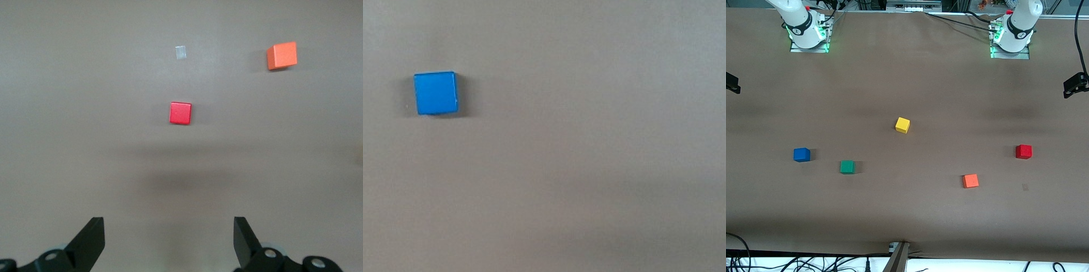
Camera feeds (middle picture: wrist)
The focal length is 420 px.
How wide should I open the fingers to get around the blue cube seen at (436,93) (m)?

Approx. 0.053 metres.

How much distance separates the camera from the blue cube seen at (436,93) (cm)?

Approx. 51.0 centimetres.

